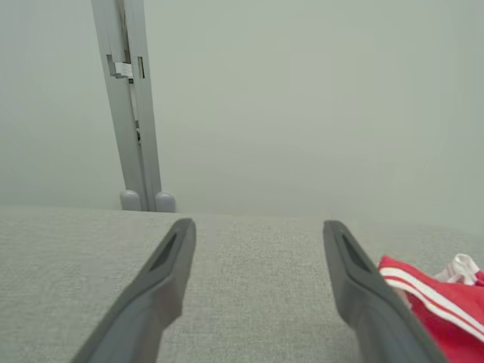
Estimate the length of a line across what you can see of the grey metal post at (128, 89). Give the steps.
True span ≈ 8.2 cm
Edge pixels: (106, 93), (150, 86)
Apparent span = sqrt((150 - 106)^2 + (93 - 86)^2) = 45 px
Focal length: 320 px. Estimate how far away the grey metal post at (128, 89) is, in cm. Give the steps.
Depth = focal length * true span / apparent span = 320 * 8.2 / 45 = 58.3 cm
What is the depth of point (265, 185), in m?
0.679
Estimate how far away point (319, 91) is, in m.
0.589
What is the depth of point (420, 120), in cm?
61.8
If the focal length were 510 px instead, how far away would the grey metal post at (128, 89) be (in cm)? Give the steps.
Depth = focal length * true span / apparent span = 510 * 8.2 / 45 = 92.9 cm
